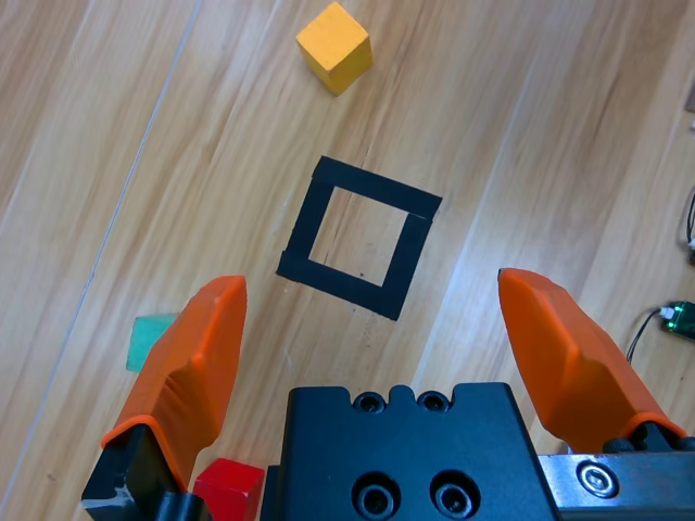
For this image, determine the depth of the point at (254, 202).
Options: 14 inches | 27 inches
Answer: 14 inches
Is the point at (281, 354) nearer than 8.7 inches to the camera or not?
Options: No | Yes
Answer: No
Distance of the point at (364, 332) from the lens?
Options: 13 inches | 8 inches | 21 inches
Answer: 13 inches
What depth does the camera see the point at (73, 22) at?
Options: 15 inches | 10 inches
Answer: 15 inches
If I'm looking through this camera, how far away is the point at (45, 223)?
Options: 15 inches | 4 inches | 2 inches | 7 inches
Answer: 15 inches
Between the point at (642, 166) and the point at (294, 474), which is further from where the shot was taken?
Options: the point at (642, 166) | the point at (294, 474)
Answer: the point at (642, 166)
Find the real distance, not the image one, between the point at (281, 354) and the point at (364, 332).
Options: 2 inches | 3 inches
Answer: 3 inches
